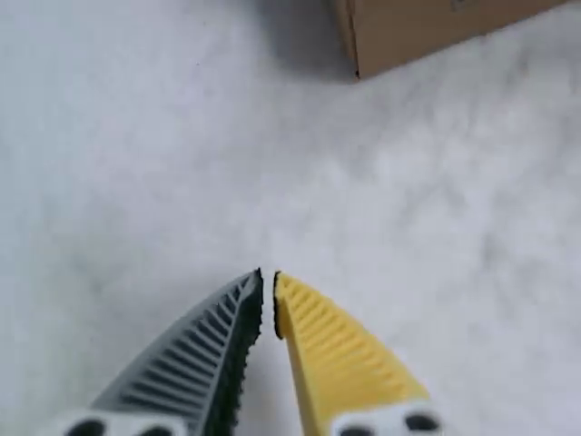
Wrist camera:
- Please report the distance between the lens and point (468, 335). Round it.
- 14 cm
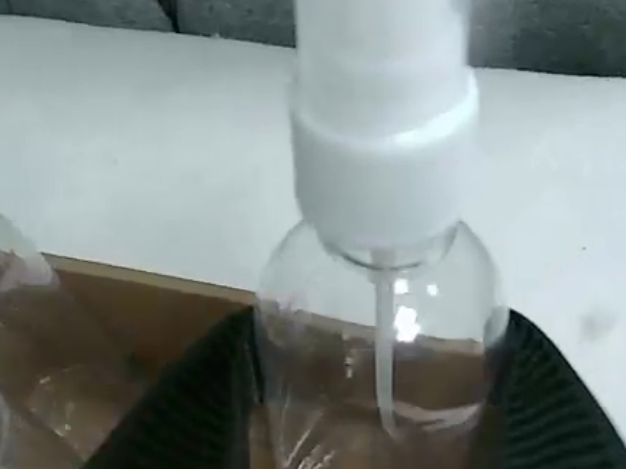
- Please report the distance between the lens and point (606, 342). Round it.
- 20 cm
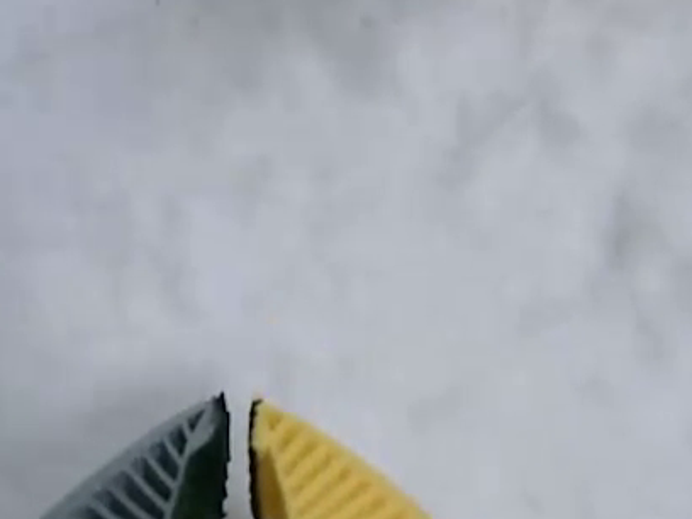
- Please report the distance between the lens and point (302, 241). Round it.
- 15 cm
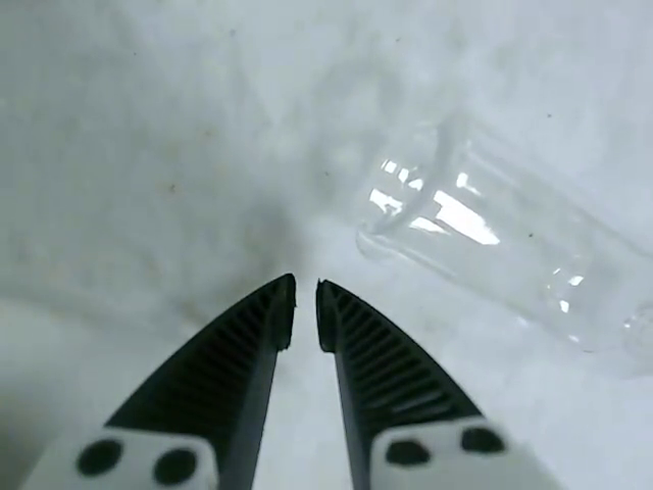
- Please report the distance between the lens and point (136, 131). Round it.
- 12 cm
